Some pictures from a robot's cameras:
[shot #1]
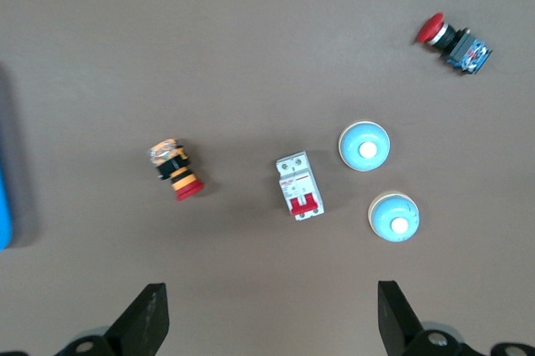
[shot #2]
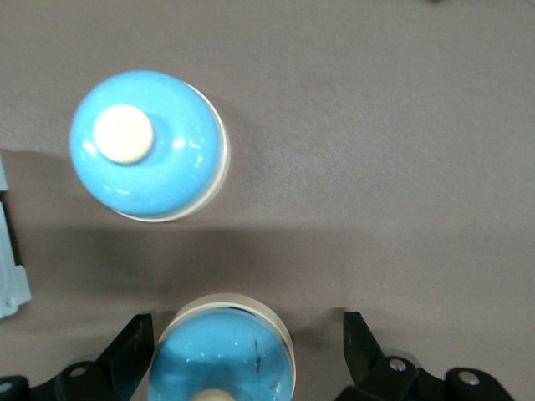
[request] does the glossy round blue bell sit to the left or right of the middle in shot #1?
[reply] Right
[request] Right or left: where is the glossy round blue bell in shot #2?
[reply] Left
